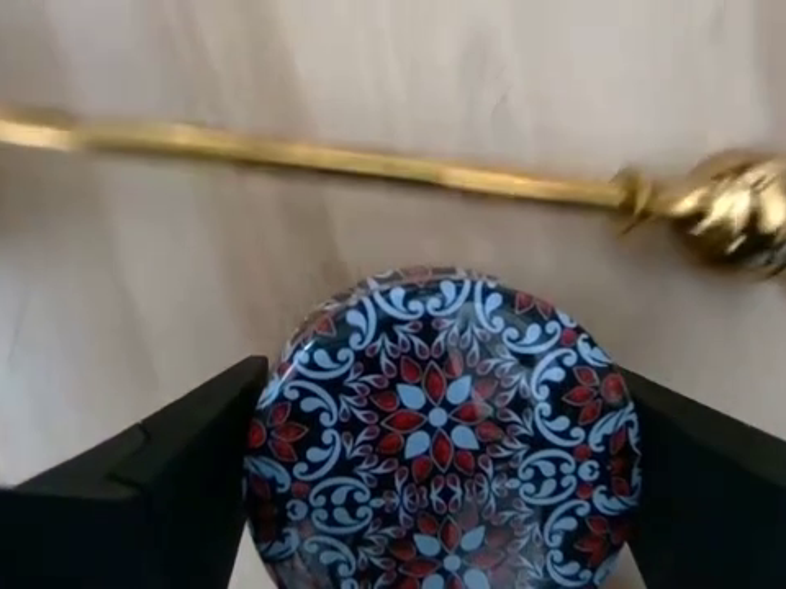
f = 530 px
1. camera frame is x right, y down, z forward. where is the round patterned tin lid, in centimetres?
(0.9, 2.8, 8.0)
